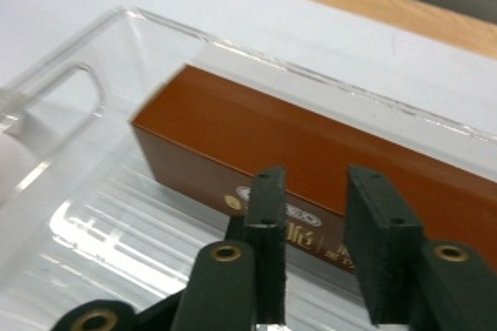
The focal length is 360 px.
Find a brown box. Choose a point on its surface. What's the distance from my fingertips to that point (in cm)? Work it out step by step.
Where the fingertips would meet: pixel (313, 193), depth: about 11.2 cm
Brown box: pixel (218, 132), depth: about 16.6 cm
Forward = object depth - fingertip depth = 16.6 - 11.2 = 5.4 cm
Right of the fingertips: about -3.9 cm
Down from the fingertips: about -2.5 cm
Total distance = sqrt(forward^2 + right^2 + down^2) = sqrt(5.4^2 + (-3.9)^2 + (-2.5)^2) = 7.1 cm
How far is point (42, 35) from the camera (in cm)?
28.5
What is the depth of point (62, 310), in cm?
17.2
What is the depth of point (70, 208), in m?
0.20
